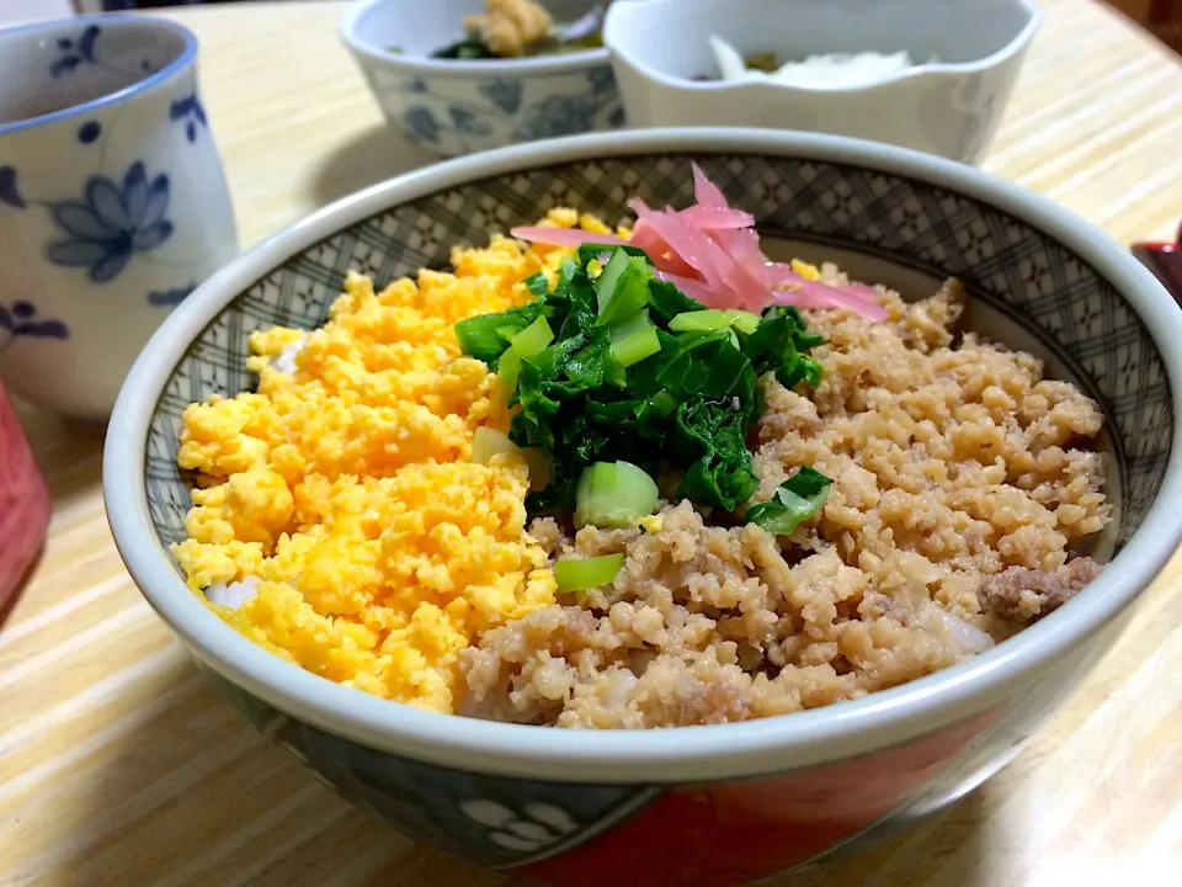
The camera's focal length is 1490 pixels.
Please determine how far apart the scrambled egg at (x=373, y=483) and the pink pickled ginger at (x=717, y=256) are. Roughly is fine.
6 cm.
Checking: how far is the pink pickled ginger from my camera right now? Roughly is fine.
23 cm.
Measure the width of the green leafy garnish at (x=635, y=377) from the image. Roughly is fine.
5 cm.
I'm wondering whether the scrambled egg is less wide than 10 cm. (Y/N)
Y.
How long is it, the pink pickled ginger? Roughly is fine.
6 cm.
